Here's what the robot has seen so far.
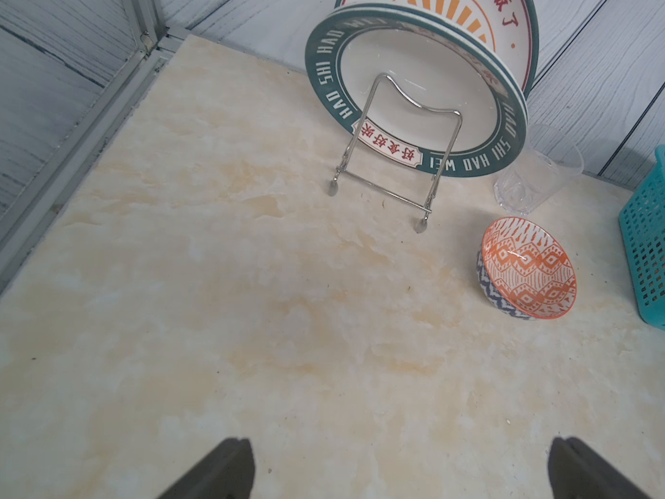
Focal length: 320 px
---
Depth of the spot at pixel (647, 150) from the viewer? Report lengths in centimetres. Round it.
The distance from the camera to the spot at pixel (647, 150) is 47 centimetres.
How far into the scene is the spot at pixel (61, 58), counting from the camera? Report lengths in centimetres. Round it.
Seen from the camera, the spot at pixel (61, 58) lies at a depth of 39 centimetres.
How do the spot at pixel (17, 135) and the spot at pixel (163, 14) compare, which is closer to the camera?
Depth-wise, of the spot at pixel (17, 135) and the spot at pixel (163, 14), the nearer is the spot at pixel (17, 135).
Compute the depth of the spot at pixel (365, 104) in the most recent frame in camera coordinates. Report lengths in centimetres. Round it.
The depth of the spot at pixel (365, 104) in the most recent frame is 32 centimetres.
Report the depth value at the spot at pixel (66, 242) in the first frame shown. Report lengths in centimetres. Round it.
Relative to the camera, the spot at pixel (66, 242) in the first frame shown sits at a depth of 31 centimetres.
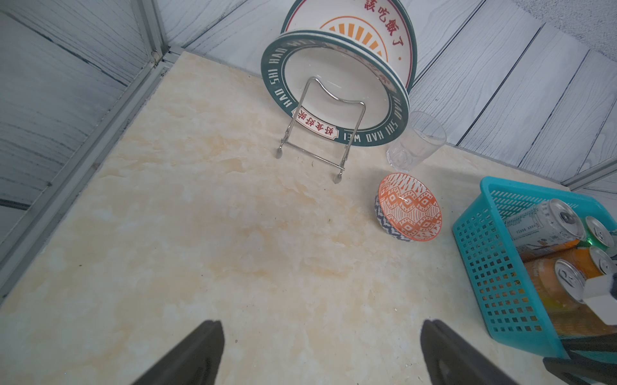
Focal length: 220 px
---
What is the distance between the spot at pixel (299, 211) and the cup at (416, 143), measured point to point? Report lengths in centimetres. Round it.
A straight line from the spot at pixel (299, 211) to the cup at (416, 143) would be 24 centimetres long.
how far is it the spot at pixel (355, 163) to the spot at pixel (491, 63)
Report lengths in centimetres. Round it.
The real-world distance between the spot at pixel (355, 163) and the spot at pixel (491, 63) is approximately 33 centimetres.
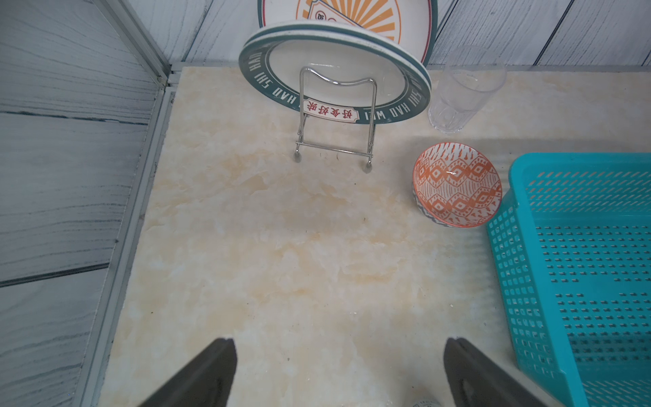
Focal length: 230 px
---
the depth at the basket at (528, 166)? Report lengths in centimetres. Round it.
The basket at (528, 166) has a depth from the camera of 25 centimetres.
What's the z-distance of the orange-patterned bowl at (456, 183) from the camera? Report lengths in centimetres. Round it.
The distance from the camera to the orange-patterned bowl at (456, 183) is 34 centimetres.
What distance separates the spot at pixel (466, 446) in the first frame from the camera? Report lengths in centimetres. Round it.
Measured from the camera, the spot at pixel (466, 446) in the first frame is 27 centimetres away.
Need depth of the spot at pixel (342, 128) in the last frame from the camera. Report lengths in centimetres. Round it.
Relative to the camera, the spot at pixel (342, 128) in the last frame sits at a depth of 38 centimetres.
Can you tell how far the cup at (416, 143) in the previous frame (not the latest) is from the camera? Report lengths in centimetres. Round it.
The camera is separated from the cup at (416, 143) in the previous frame (not the latest) by 39 centimetres.
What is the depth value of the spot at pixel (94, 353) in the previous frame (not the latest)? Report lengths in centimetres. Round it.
The spot at pixel (94, 353) in the previous frame (not the latest) has a depth from the camera of 20 centimetres.
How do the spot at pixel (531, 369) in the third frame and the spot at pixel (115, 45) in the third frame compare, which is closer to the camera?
Of the spot at pixel (531, 369) in the third frame and the spot at pixel (115, 45) in the third frame, nearest the camera position is the spot at pixel (531, 369) in the third frame.
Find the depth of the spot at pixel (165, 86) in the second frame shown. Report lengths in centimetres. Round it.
The camera sees the spot at pixel (165, 86) in the second frame shown at a depth of 37 centimetres.
